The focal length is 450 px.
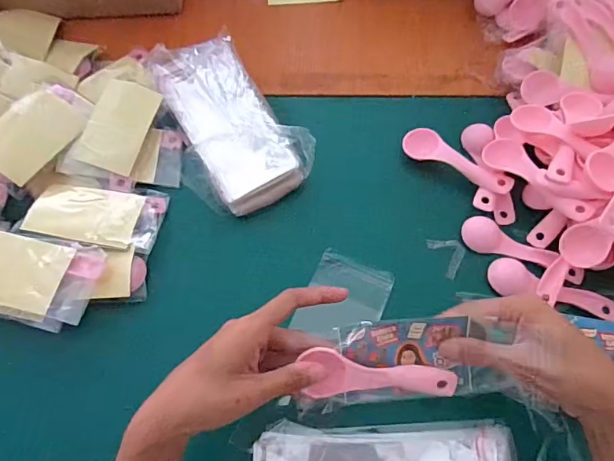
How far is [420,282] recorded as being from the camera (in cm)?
41.0

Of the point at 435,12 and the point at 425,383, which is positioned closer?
the point at 425,383

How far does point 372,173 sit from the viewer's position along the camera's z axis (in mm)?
458

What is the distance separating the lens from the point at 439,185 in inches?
17.64

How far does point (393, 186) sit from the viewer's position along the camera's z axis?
1.487ft

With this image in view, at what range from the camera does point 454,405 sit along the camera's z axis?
1.192 ft

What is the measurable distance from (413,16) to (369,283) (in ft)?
1.121

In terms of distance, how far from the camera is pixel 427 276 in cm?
41.3

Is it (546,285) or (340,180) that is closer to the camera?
(546,285)

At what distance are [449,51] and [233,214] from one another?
1.027 feet

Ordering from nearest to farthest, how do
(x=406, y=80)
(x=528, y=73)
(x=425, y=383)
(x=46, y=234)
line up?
(x=425, y=383) < (x=46, y=234) < (x=528, y=73) < (x=406, y=80)

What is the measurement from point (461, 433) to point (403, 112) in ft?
1.048

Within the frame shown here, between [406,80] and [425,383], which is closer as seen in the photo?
[425,383]

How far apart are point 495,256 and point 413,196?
97mm

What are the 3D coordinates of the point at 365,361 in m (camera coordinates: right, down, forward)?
(0.041, 0.092, 0.315)

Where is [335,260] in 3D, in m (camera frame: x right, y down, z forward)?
(0.027, 0.028, 0.420)

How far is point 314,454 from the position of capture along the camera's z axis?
0.351 m

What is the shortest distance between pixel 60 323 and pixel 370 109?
0.362 metres

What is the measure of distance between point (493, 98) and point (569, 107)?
8.5cm

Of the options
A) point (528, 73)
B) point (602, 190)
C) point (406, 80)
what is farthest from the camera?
point (406, 80)

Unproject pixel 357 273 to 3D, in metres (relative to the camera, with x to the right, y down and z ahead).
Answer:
(0.047, 0.040, 0.413)

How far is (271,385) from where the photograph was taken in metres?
0.285

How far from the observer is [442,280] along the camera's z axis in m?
0.410
